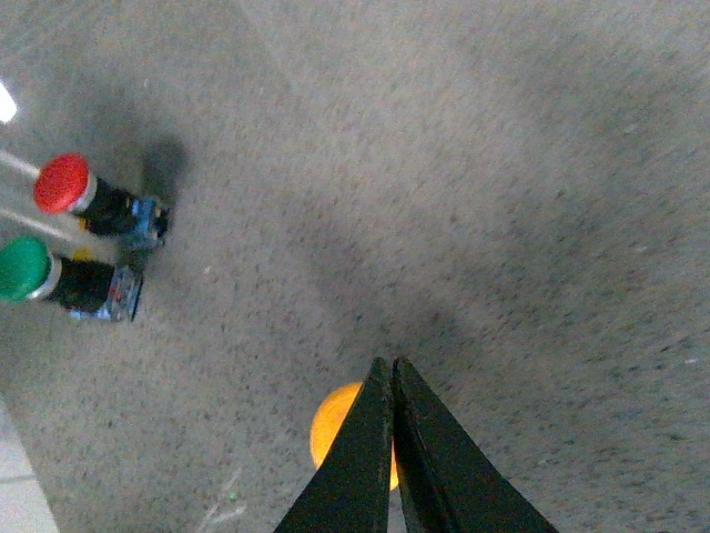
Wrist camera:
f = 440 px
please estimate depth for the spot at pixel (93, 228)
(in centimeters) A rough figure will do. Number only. 29
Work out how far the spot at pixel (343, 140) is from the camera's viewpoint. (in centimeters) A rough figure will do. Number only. 29
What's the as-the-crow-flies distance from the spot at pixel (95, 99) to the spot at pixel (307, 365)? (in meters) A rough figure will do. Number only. 0.32
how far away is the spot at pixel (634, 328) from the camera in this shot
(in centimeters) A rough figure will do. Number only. 19
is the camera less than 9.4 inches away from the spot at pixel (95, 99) Nope.
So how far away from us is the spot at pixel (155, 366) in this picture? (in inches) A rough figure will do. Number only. 11
